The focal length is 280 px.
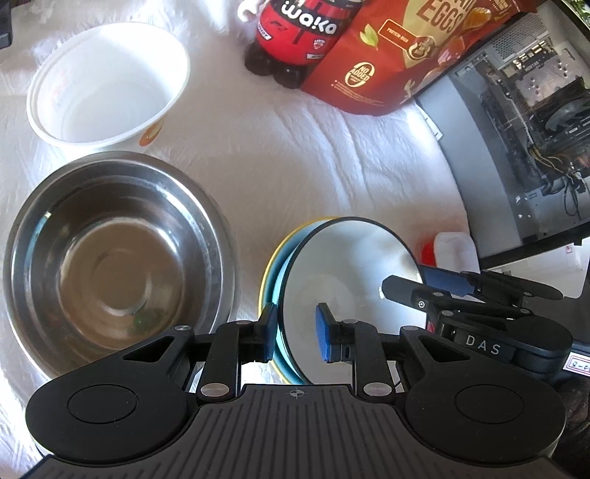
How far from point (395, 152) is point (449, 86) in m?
0.186

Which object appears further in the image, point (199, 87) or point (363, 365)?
point (199, 87)

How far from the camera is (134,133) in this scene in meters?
0.162

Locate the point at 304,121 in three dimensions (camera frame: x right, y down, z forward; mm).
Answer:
(13, -157, 331)

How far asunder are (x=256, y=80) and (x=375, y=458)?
38.1 centimetres

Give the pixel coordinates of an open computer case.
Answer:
[531,122]

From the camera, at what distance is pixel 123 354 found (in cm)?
6.7

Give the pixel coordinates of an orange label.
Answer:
[151, 132]

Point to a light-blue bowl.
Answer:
(286, 280)

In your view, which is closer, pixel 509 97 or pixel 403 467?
pixel 403 467

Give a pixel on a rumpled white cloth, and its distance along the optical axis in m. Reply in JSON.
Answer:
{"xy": [332, 158], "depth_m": 0.335}

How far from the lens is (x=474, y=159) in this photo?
1.213 feet

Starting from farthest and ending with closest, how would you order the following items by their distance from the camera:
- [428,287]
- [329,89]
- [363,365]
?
[329,89] > [428,287] > [363,365]

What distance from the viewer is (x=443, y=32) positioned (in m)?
0.221

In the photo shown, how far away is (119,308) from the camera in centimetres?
18.5

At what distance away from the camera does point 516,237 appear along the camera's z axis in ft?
1.035

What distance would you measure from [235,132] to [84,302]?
8.94 inches

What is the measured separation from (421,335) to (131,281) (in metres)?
0.207

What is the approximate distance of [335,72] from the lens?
309 mm

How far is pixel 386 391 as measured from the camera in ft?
0.193

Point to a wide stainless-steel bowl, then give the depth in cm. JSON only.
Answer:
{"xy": [114, 258], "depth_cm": 19.2}

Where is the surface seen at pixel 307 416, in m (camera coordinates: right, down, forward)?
(0.003, 0.038, 0.052)
